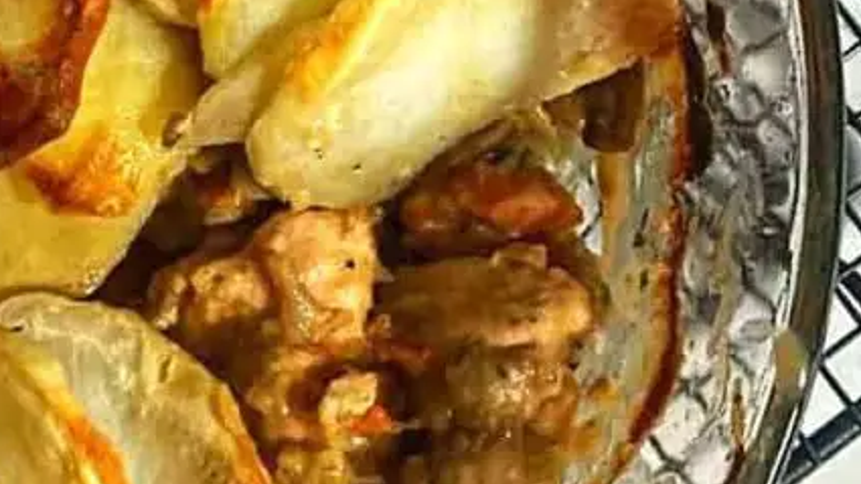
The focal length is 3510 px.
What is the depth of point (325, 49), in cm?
40.8
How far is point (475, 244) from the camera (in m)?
0.432
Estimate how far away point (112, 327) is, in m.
0.423
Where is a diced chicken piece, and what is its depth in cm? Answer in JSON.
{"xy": [489, 302], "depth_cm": 42.6}
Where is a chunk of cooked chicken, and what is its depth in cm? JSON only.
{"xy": [290, 345], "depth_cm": 42.5}
